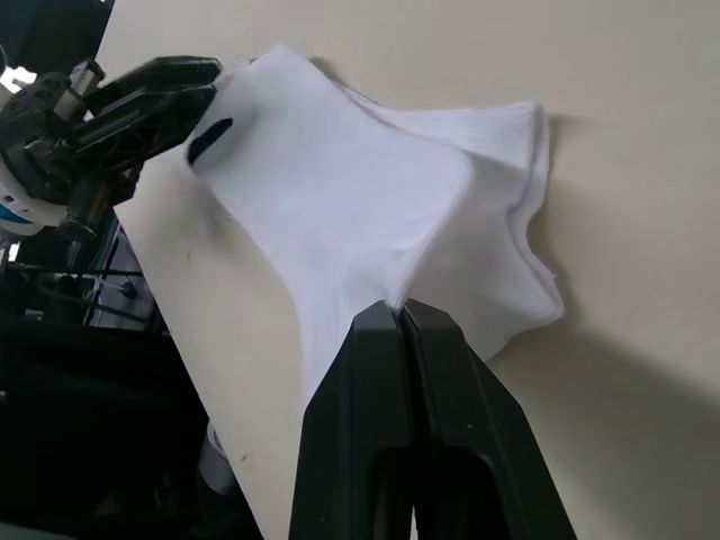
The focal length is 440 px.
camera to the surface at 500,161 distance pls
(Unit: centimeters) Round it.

Looks like 12 centimetres.

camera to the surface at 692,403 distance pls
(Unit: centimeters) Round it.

Looks like 9 centimetres.

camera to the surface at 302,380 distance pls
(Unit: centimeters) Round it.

Looks like 17 centimetres.

